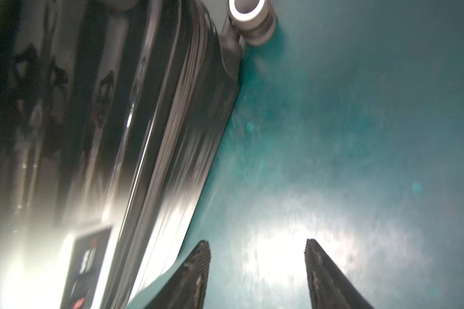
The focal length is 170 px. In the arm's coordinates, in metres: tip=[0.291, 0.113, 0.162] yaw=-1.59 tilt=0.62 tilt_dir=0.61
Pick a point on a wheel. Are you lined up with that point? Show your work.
Wheel: pixel (249, 13)
Where the gripper would land if lowered straight down: (294, 198)
Gap right in the picture ≈ -0.045 m
Gap up in the picture ≈ 0.213 m
Picture right, in the arm's axes = (cos(yaw), sin(yaw)) = (cos(-1.59), sin(-1.59)) = (-0.019, -1.000)
Picture up, in the arm's axes = (-sin(yaw), cos(yaw)) = (1.000, -0.019)
Move = gap right * picture right + gap up * picture up = -0.045 * (-0.019, -1.000) + 0.213 * (1.000, -0.019) = (0.214, 0.041) m
Target = tip + move = (0.291, 0.113) + (0.214, 0.041) = (0.505, 0.154) m
Length of the move = sqrt(0.214^2 + 0.041^2) = 0.218 m
Lined up (within 0.02 m)? 0.218 >= 0.02, so no
